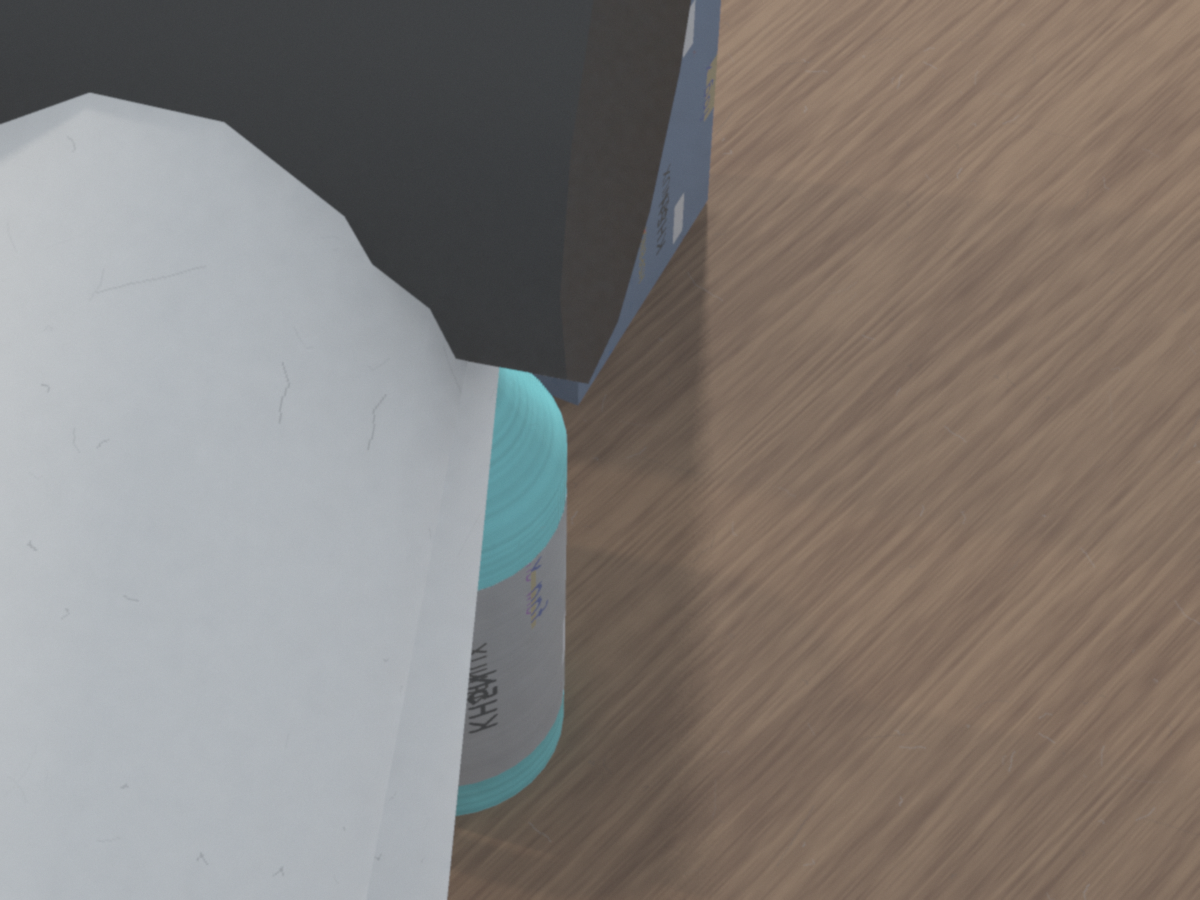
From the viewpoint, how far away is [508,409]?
71.5 centimetres

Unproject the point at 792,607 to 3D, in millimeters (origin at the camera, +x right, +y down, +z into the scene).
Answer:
(54, 44, 853)

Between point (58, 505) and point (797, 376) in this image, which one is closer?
point (58, 505)

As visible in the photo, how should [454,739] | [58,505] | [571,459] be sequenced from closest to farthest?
[58,505] < [454,739] < [571,459]

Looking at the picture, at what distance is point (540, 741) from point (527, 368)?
1.304ft

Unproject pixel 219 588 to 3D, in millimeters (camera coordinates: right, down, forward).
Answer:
(-48, 18, 388)

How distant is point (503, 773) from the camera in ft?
2.633

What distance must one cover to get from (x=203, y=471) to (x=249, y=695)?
0.029m

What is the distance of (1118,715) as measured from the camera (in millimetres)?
833

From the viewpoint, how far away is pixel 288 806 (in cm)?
39.3

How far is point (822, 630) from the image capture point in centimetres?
84.9

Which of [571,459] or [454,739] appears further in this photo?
[571,459]

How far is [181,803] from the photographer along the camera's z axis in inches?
15.11

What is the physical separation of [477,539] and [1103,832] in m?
0.379

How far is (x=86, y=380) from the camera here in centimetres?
38.8

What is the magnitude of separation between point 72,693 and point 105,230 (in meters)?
0.059

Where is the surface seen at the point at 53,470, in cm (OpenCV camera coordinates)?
(-6.9, 0.3, 38.6)

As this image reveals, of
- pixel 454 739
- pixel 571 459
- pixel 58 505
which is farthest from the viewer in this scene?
pixel 571 459

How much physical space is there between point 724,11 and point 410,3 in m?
0.624

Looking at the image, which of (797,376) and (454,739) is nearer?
(454,739)

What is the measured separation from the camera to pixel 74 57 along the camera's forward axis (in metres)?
0.391

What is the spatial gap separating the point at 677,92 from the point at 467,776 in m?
0.210

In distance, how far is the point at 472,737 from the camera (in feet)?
2.564
